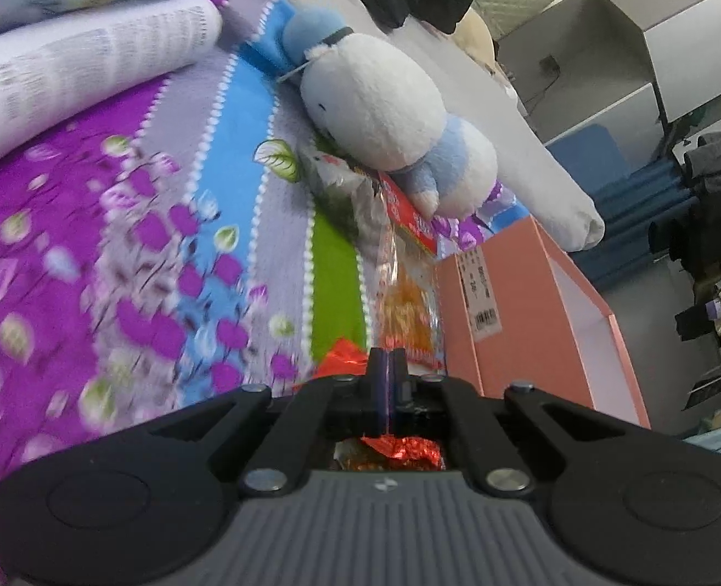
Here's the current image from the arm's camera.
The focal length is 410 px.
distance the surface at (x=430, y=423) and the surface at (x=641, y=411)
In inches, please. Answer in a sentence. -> The distance separating the surface at (x=430, y=423) and the surface at (x=641, y=411) is roughly 21.7in.
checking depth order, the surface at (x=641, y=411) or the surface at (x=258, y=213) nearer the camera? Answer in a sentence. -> Of the surface at (x=641, y=411) and the surface at (x=258, y=213), the camera is closer to the surface at (x=258, y=213).
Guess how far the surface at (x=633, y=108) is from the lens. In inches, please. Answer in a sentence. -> Looking through the camera, the surface at (x=633, y=108) is about 63.4in away.
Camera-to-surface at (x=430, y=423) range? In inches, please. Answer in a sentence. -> The surface at (x=430, y=423) appears at a camera distance of 4.1in.
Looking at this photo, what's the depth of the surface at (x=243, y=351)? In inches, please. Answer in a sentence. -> Looking through the camera, the surface at (x=243, y=351) is about 8.8in away.
